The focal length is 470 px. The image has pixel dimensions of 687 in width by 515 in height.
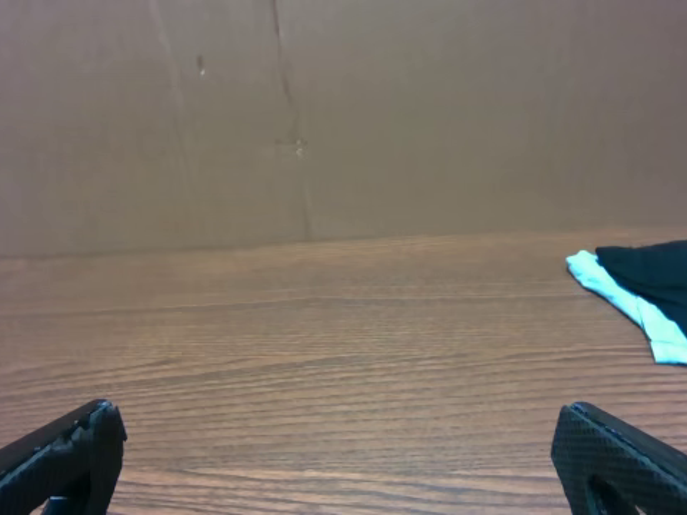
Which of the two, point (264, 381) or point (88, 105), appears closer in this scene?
point (264, 381)

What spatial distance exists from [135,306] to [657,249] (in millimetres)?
583

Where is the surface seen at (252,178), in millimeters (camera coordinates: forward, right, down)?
(613, -120, -105)

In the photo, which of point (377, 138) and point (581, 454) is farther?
point (377, 138)

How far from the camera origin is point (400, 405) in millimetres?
351

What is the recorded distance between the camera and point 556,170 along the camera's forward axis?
0.576 m

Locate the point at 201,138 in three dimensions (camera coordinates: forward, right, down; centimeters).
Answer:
(59.4, -18.3, -15.4)

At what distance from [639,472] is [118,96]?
649mm

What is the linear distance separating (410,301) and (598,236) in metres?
0.270

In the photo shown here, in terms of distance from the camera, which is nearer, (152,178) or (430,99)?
(430,99)

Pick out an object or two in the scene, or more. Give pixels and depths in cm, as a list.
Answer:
- light blue T-shirt (636, 318): 41.0 cm

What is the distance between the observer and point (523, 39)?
1.687 ft

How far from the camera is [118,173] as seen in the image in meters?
0.626

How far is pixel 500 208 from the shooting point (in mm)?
603

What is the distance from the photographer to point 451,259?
1.822 feet

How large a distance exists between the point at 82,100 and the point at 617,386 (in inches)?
25.95

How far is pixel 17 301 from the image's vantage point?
0.575 metres

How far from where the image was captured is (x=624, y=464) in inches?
2.91
